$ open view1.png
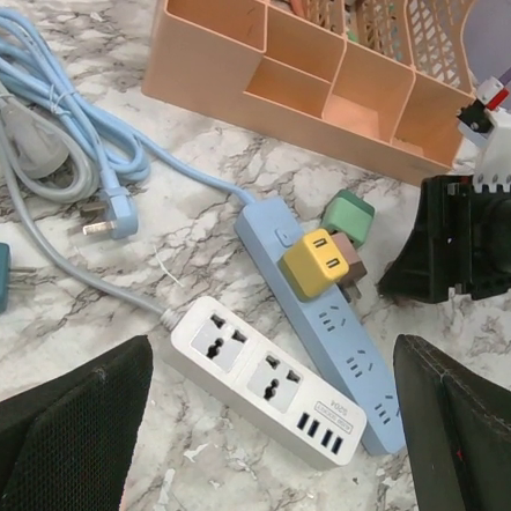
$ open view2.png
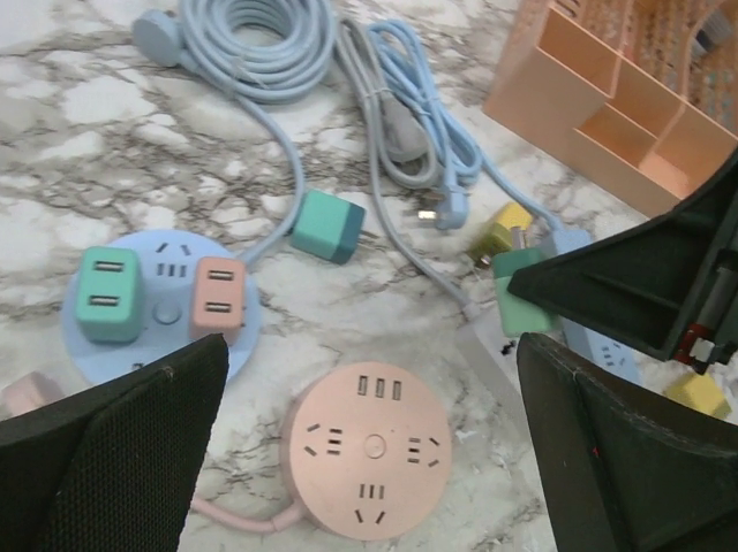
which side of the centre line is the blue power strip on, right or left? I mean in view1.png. right
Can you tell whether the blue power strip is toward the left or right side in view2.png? left
